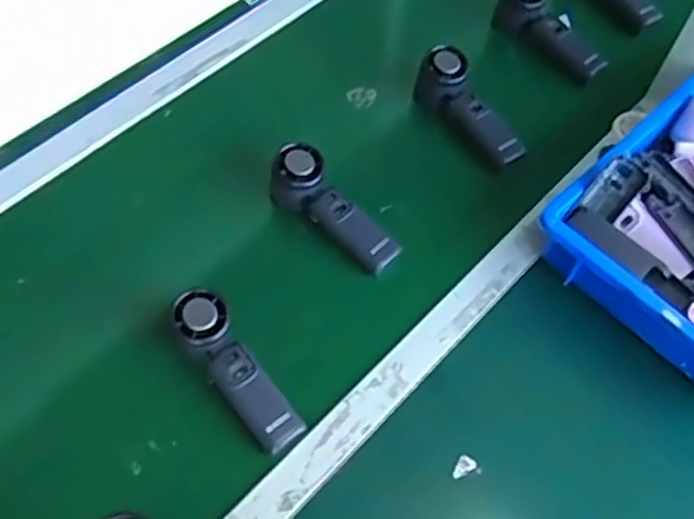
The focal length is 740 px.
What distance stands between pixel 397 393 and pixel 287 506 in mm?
144

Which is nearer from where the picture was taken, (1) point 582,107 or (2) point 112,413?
(2) point 112,413

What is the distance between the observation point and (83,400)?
676mm

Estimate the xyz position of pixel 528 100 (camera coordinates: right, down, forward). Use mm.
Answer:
(239, -209, 975)

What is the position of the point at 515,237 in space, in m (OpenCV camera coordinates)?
(0.177, -0.023, 0.780)

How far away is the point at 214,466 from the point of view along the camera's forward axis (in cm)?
65.7

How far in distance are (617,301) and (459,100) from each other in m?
0.296

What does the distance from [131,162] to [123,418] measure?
288 millimetres

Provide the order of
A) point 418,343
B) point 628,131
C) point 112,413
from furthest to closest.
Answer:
point 628,131 > point 418,343 > point 112,413

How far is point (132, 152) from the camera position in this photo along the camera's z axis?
0.822 meters

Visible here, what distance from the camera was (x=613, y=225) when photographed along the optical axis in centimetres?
73.7

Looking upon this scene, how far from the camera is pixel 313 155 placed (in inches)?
30.51

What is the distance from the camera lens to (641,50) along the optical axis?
99.4 centimetres

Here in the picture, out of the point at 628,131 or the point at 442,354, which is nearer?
the point at 442,354

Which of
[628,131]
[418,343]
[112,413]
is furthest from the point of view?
[628,131]

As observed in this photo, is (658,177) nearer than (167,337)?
No

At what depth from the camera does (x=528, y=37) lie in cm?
93.5

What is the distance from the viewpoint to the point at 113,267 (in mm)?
698

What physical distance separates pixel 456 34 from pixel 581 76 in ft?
0.858

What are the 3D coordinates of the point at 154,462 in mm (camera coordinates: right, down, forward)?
(-172, 181, 659)

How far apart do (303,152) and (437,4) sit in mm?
472

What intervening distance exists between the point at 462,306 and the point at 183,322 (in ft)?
0.920

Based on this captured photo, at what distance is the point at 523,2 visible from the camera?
92.7 centimetres
